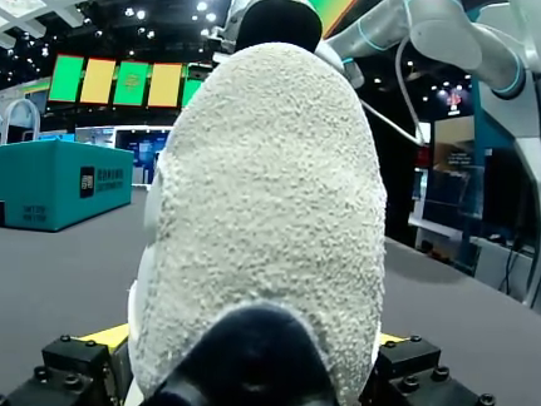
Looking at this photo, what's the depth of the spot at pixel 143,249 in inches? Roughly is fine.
11
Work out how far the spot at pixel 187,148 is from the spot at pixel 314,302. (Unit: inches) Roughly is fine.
2
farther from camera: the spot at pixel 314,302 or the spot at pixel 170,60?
spot at pixel 170,60
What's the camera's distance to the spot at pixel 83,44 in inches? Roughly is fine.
157
